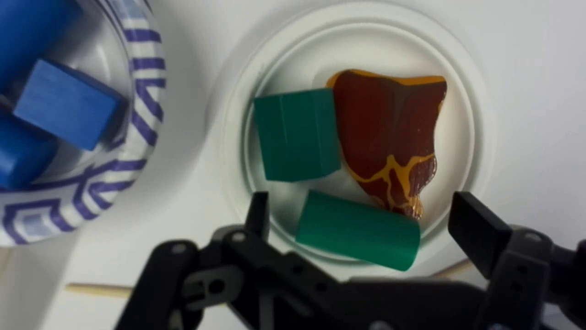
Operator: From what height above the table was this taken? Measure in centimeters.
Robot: 19.0
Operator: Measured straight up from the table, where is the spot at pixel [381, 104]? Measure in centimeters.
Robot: 2.2
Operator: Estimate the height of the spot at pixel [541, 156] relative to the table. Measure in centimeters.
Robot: 0.0
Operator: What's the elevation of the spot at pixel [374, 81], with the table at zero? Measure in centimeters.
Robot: 1.9
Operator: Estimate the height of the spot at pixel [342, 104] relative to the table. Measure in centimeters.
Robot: 1.8
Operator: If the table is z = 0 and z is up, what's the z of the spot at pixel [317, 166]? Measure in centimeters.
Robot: 3.8
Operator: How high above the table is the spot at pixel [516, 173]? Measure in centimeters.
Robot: 0.0
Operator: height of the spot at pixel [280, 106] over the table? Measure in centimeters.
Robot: 3.4
